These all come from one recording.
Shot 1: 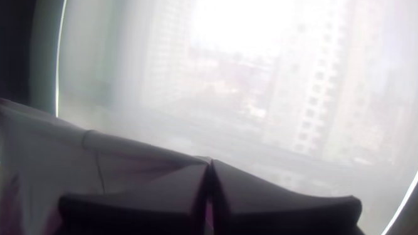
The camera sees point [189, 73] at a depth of 79.7 cm.
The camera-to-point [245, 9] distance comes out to 67.2 cm.
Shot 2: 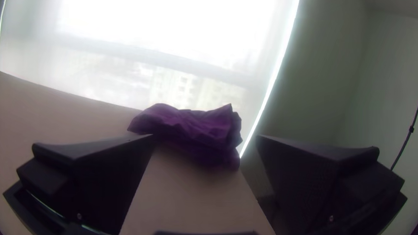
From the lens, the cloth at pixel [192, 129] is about 39.0 cm away.
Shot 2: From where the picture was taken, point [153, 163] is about 35.1 cm away.
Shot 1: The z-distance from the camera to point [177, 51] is 79.1 cm.
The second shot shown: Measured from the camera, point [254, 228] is 25.8 cm away.
